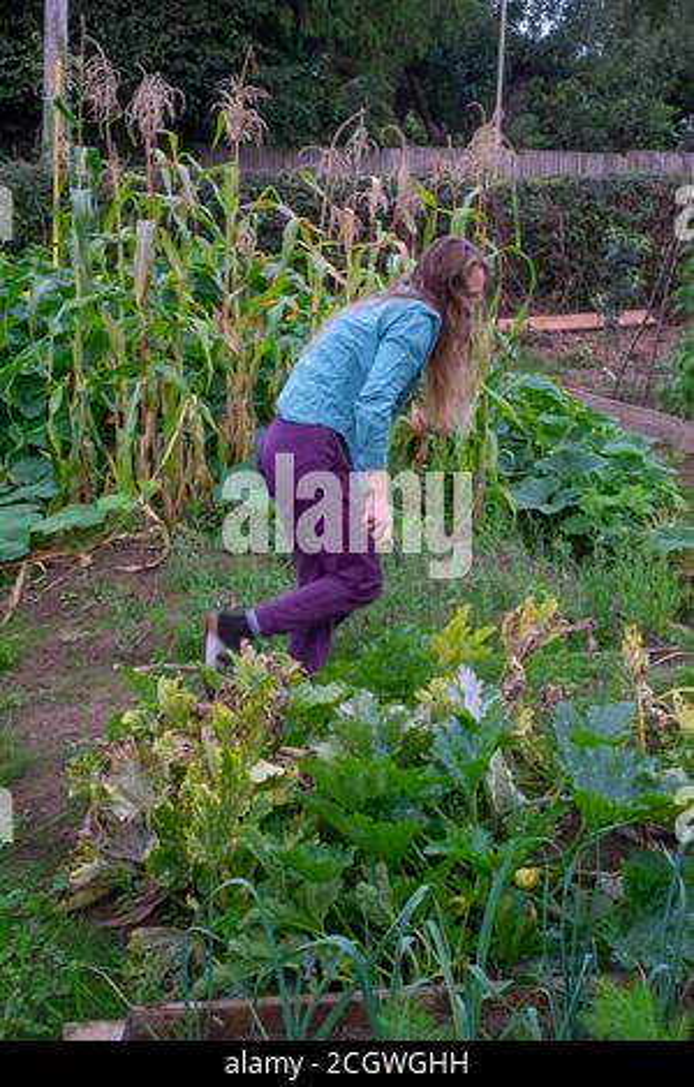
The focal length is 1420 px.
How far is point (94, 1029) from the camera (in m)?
2.49
